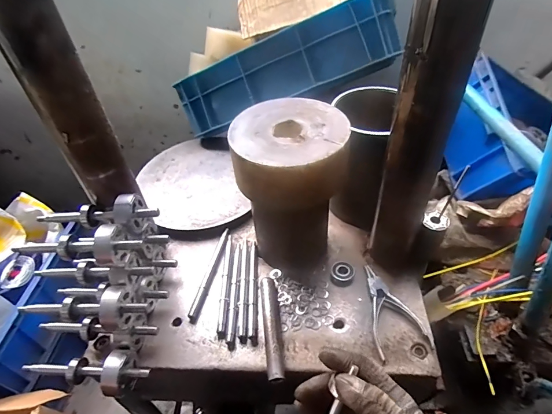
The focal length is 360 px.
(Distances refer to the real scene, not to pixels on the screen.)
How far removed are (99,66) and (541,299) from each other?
1009 mm

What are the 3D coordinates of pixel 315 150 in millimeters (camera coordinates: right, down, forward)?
(44, -63, 402)

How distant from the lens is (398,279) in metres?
0.535

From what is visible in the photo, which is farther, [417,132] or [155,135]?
[155,135]

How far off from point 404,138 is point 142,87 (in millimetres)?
834

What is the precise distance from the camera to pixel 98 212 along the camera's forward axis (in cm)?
48.0

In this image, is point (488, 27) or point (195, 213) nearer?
point (195, 213)

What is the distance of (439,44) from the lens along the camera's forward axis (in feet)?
1.060

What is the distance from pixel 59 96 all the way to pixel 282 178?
0.254 m

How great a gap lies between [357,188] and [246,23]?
374mm

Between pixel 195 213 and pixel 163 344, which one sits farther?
pixel 195 213

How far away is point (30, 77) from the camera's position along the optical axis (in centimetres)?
35.4

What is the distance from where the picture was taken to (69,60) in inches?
14.43

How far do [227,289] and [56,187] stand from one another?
1.063 metres

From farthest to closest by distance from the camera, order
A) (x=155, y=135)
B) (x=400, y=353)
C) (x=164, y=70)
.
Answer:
1. (x=155, y=135)
2. (x=164, y=70)
3. (x=400, y=353)

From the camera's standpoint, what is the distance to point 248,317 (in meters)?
0.490

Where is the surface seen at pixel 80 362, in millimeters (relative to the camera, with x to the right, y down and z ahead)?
(-245, 195, 450)

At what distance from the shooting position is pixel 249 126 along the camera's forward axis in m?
0.447

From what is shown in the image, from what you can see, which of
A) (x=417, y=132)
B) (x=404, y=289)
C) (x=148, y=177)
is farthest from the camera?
(x=148, y=177)

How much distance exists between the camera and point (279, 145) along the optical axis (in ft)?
1.353

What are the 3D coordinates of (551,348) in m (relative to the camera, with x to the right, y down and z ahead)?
(0.407, 0.209, 0.530)

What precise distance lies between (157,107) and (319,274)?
77.7 cm

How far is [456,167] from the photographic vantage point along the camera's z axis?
73.3 cm
